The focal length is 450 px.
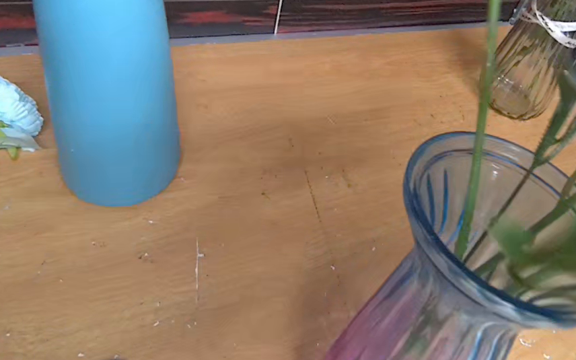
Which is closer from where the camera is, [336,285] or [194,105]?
[336,285]

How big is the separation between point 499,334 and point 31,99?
0.419 meters

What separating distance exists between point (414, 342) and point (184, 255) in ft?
0.774

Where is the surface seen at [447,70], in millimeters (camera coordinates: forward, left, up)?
(635, -240, 152)

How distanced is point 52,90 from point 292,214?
22.0cm

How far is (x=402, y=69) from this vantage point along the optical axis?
0.619m

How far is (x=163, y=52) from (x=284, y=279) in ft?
0.657

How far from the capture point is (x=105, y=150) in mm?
372

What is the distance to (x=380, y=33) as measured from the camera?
26.08 inches

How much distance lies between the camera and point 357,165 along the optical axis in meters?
0.493

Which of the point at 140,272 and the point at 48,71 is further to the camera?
the point at 140,272

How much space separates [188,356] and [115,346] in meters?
0.051

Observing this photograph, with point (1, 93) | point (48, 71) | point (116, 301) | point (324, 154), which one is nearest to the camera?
point (48, 71)

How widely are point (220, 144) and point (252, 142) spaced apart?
34 millimetres

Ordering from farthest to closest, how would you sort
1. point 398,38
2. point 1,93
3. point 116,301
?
point 398,38, point 1,93, point 116,301

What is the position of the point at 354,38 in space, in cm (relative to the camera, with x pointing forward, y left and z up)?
(64.2, -10.1, 19.6)

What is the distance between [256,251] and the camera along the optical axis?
413mm

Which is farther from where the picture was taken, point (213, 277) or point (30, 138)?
point (30, 138)

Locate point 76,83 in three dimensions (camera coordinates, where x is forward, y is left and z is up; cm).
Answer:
(33.0, 14.5, 6.5)

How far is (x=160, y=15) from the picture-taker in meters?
0.326

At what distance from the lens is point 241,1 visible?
0.582 meters

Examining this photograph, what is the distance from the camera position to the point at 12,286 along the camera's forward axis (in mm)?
369

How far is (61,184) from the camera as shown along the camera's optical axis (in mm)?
426
